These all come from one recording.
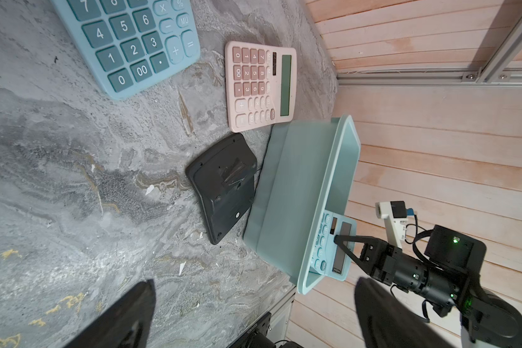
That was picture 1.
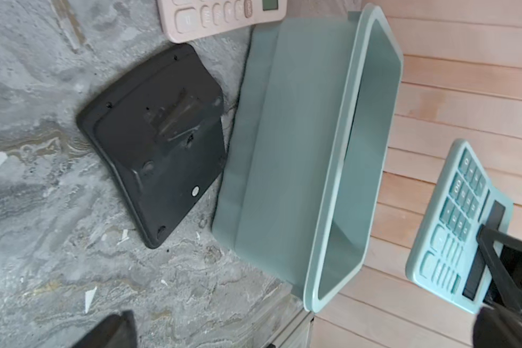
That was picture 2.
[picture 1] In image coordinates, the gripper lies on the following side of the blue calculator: right.
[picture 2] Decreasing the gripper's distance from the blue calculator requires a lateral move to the right.
